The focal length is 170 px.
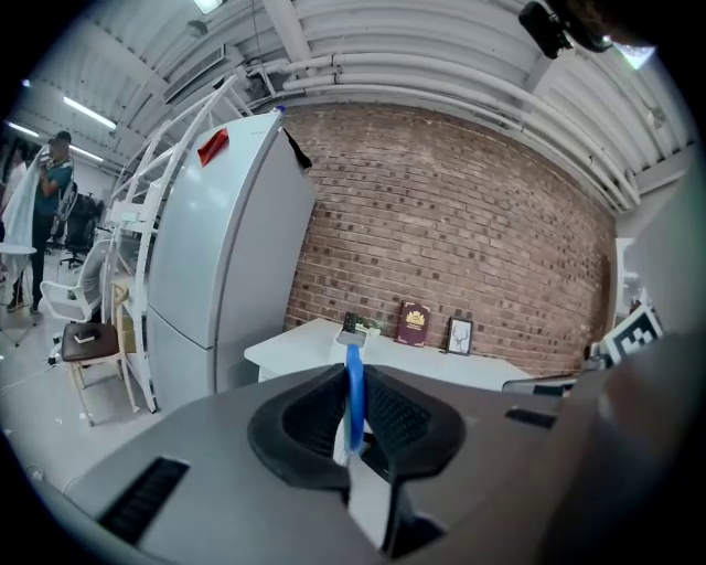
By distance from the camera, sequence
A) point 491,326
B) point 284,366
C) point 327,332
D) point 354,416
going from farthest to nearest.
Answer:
point 491,326, point 327,332, point 284,366, point 354,416

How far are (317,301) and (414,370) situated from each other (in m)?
0.667

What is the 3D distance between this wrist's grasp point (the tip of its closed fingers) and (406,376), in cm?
3.2

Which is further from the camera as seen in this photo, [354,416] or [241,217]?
[241,217]

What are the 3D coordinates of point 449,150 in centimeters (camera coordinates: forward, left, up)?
(92.4, -70.6, 96.3)

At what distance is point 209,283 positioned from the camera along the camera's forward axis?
16.47 inches

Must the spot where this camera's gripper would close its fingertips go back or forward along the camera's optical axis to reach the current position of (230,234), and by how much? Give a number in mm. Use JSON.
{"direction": "forward", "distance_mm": 327}

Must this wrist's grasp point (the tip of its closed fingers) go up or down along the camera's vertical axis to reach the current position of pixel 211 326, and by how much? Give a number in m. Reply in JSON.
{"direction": "down", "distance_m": 0.087}

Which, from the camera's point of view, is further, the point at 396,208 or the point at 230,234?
the point at 396,208

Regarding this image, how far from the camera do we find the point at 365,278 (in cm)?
97.1

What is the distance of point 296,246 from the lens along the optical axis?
0.899 meters

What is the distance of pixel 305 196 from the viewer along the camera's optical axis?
83.8 cm

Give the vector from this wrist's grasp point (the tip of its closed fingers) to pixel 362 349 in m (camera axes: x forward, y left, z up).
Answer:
(0.347, -0.020, -0.138)

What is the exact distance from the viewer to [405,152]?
970 millimetres

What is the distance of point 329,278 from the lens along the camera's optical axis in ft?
3.286

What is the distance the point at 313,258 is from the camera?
1.022 meters

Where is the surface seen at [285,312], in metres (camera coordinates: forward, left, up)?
(0.951, 0.403, -0.182)

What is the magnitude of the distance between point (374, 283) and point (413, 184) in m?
0.689

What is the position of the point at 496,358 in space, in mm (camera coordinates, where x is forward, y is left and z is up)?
(826, -937, -492)

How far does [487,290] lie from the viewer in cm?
86.4

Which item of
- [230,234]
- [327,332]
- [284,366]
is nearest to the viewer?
[284,366]

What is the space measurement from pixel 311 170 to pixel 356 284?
89.0cm

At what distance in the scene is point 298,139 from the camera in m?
1.102

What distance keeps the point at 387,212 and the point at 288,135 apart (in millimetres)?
676

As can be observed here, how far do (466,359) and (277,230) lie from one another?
1.149 m

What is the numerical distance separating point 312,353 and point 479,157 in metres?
1.639

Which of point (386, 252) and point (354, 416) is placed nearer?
point (354, 416)
